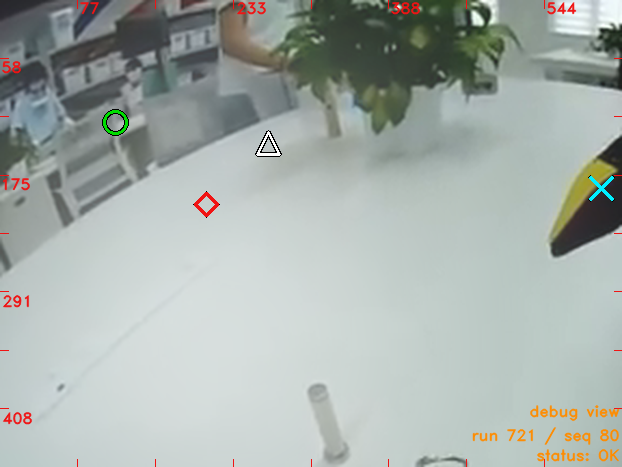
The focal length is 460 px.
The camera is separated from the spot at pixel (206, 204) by 0.78 metres.
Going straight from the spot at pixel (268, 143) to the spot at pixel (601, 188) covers 0.98 metres.
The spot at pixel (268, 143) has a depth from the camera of 1.10 metres.
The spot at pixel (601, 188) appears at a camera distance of 0.16 metres.
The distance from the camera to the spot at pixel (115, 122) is 2.81 metres.
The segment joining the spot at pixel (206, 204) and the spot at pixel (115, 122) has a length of 2.44 metres.
